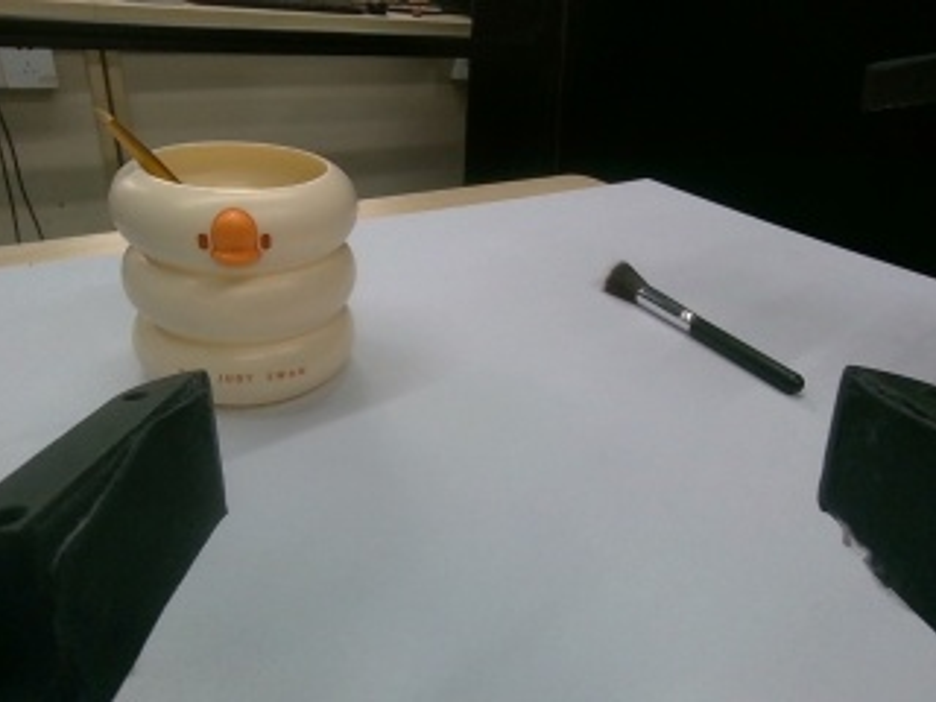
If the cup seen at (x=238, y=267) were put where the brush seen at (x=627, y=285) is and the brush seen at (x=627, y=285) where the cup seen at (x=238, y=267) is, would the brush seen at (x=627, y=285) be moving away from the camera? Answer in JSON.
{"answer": "no"}
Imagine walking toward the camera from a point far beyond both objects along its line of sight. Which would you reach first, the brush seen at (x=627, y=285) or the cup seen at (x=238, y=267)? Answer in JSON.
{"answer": "the brush"}
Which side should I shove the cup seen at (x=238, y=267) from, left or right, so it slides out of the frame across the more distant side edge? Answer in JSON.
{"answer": "left"}
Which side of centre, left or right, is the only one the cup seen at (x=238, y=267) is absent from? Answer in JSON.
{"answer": "right"}
